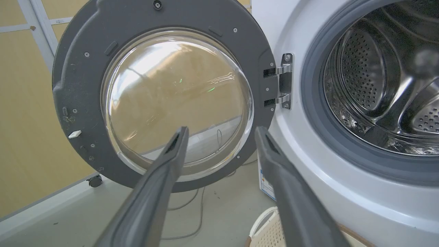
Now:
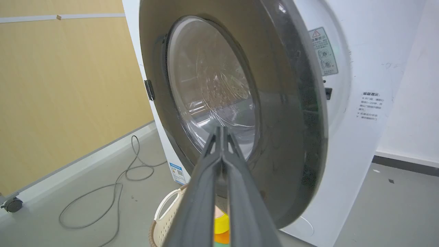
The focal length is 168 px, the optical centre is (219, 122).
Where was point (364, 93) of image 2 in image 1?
out of view
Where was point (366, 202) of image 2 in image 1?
out of view
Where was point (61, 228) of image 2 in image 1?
hidden
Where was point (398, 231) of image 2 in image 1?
out of view
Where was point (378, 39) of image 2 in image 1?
out of view
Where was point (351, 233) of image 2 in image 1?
out of view
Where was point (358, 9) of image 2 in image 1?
out of view
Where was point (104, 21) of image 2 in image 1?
hidden
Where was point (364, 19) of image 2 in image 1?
out of view
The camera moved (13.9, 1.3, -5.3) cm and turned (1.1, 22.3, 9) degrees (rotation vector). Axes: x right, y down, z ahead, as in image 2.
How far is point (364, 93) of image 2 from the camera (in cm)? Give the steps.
Same point in image 1: out of view, so can't triangulate
Depth ~ 26.0 cm
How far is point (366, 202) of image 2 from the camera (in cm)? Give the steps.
Same point in image 1: out of view, so can't triangulate
Depth ~ 59.4 cm
